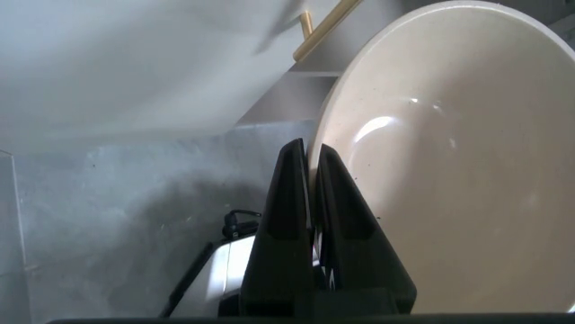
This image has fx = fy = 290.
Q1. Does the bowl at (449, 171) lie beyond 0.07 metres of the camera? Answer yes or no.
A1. Yes

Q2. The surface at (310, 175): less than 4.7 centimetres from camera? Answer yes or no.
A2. No

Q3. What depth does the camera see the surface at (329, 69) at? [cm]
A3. Approx. 50.0 centimetres

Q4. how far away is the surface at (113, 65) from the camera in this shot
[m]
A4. Approx. 0.265 metres

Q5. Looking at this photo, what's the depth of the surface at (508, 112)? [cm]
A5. Approx. 14.4 centimetres

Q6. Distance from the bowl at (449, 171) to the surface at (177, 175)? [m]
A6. Approx. 0.690 metres

